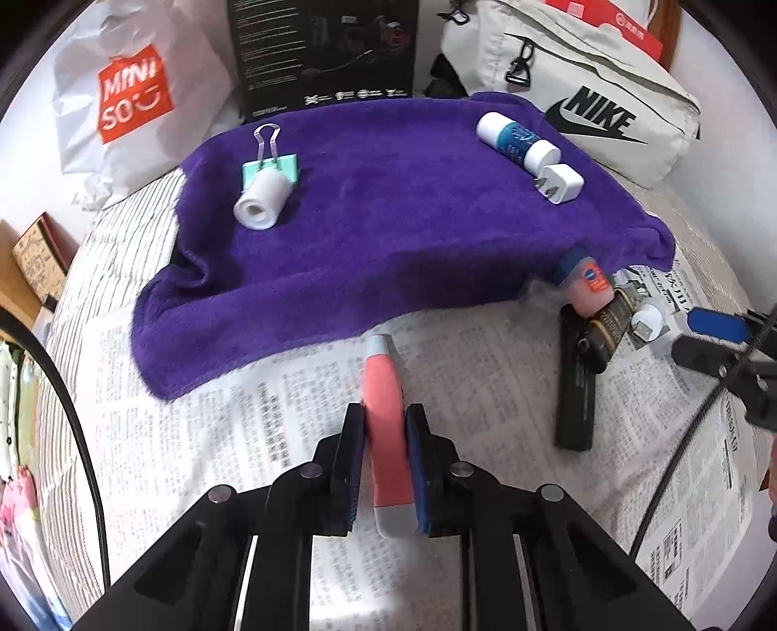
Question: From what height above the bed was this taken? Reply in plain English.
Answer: The camera is at 12.8 centimetres.

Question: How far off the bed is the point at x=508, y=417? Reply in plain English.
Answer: Its height is 0.0 centimetres.

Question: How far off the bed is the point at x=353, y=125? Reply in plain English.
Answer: It's 2.8 centimetres up.

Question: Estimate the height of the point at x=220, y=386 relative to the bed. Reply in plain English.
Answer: It's 0.0 centimetres up.

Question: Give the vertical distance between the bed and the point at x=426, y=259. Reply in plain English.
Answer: Its height is 3.8 centimetres.

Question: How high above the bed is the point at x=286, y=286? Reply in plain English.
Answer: Its height is 3.7 centimetres.

